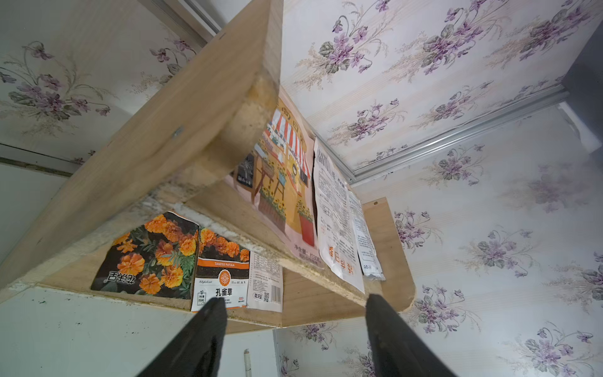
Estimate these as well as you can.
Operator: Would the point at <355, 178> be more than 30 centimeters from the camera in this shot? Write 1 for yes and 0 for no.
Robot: 1
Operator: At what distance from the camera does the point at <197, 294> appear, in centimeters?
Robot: 30.2 centimeters.
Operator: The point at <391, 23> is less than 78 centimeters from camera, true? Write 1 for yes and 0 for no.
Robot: 1
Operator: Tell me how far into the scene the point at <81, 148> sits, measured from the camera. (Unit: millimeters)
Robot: 401 millimeters.
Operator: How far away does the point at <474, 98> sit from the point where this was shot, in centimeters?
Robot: 53.2 centimeters.
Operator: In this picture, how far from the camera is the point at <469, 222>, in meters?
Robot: 0.597 meters.
